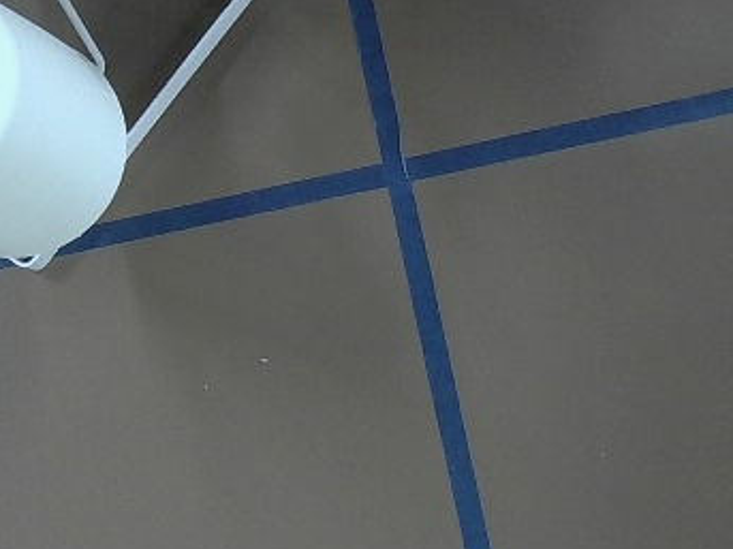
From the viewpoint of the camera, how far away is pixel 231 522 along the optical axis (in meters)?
0.389

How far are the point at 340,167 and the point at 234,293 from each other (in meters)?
0.067

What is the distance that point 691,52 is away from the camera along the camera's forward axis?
40.6 centimetres

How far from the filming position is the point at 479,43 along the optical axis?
1.334 ft

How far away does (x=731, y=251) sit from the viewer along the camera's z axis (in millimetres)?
399

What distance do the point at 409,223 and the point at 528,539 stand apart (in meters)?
0.132

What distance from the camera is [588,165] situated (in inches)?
15.83

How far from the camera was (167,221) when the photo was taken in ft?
1.314

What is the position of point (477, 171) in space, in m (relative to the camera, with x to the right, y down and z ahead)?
(0.044, -0.041, 0.402)

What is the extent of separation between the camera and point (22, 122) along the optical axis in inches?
9.88

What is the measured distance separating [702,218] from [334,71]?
15.6 centimetres

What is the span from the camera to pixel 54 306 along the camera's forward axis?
15.64 inches

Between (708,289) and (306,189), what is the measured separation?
0.162 m

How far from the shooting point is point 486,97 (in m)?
0.405

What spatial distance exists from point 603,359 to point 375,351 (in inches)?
3.49

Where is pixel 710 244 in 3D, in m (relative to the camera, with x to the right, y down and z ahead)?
(0.133, -0.012, 0.399)

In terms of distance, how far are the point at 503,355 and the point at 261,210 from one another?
0.112m

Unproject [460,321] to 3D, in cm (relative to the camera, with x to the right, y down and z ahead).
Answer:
(3.7, 1.9, 39.7)
